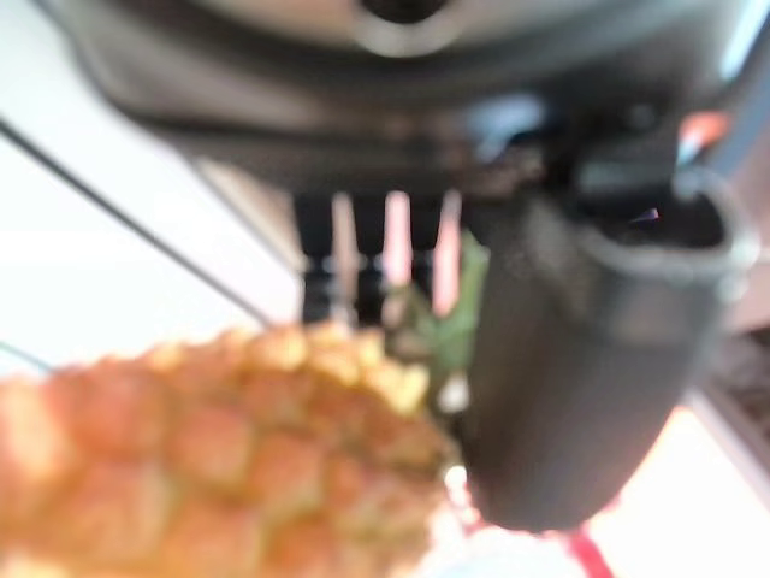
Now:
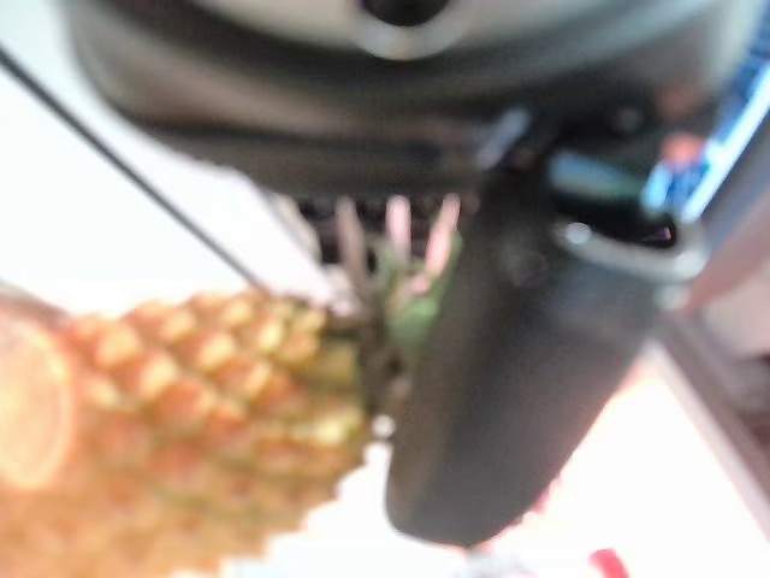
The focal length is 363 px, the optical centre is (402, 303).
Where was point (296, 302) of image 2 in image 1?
moved
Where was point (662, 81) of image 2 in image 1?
on the gripper
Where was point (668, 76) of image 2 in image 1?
on the gripper
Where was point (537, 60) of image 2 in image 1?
on the gripper
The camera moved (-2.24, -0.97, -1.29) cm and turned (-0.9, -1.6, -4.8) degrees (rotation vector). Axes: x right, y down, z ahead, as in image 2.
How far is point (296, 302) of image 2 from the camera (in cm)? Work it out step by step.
Match in image 1: it moved, so can't triangulate
Depth by eye ≈ 14.2 cm
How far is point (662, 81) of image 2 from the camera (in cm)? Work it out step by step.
Match in image 1: it moves with the camera, so can't triangulate
Depth by eye ≈ 4.7 cm
